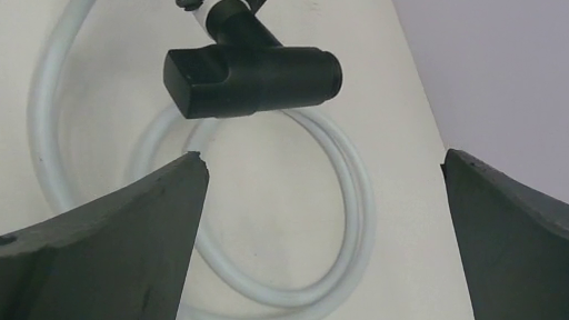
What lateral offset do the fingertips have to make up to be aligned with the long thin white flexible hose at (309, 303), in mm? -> left by 17mm
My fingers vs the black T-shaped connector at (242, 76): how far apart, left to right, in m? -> left by 0.03m
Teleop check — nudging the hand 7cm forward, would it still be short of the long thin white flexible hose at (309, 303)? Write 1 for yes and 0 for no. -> 0
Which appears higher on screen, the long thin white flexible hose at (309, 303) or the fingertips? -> the fingertips
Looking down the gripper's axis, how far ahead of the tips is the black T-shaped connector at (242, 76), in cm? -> 2cm
